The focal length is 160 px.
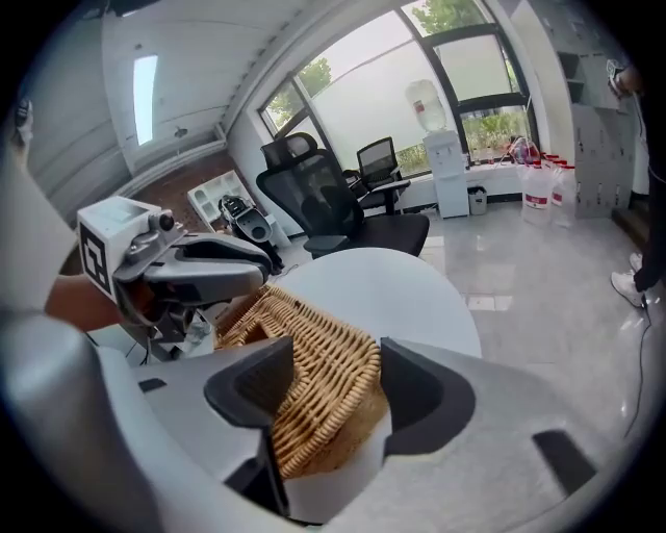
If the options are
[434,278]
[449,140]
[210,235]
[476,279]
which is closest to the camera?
[210,235]

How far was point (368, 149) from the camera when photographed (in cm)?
160.1

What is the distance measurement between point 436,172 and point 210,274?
5.832 feet

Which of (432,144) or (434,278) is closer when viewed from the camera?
(434,278)

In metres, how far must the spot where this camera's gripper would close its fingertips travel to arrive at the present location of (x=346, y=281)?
0.226

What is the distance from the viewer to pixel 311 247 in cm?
61.5

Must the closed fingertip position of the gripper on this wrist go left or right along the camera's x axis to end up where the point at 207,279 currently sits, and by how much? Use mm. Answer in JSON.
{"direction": "left", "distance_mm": 95}

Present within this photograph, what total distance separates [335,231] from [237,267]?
0.846 metres

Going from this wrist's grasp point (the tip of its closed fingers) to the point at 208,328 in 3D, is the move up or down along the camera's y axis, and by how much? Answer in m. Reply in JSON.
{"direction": "down", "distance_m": 0.943}

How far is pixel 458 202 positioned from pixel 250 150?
3477 millimetres

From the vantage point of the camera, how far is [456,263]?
3.341 ft

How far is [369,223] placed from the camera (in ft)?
3.246

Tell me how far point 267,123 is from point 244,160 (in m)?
0.926

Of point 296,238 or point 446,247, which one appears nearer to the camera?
point 446,247

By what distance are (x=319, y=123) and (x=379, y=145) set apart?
1.119 metres

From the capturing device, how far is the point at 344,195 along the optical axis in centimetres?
95.5

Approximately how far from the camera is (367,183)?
1.776 m

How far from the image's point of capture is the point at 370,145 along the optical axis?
1.567m

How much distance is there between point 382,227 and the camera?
870mm

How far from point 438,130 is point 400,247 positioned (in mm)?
1323

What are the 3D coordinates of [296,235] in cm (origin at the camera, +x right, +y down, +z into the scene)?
(-86.3, -59.6, 339.9)

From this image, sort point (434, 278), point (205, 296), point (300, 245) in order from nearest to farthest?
point (205, 296) → point (434, 278) → point (300, 245)

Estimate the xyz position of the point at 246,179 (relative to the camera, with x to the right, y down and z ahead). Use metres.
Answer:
(-1.975, -1.848, 2.978)

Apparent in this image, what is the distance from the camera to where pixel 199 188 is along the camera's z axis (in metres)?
2.127

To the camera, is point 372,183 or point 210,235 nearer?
point 210,235

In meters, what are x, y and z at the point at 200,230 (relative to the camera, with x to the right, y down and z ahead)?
(-2.534, -0.602, 2.390)

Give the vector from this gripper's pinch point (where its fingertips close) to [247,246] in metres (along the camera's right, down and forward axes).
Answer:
(-0.083, -0.070, 0.041)
